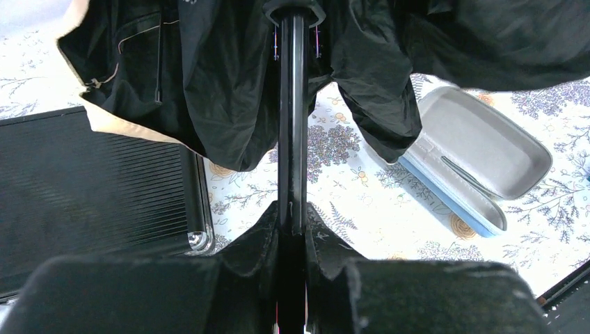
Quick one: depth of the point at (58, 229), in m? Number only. 0.302
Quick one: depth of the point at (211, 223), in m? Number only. 0.354
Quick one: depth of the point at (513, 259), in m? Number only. 0.366
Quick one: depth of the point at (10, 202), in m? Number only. 0.312
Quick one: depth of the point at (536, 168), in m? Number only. 0.373
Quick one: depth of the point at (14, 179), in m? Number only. 0.322
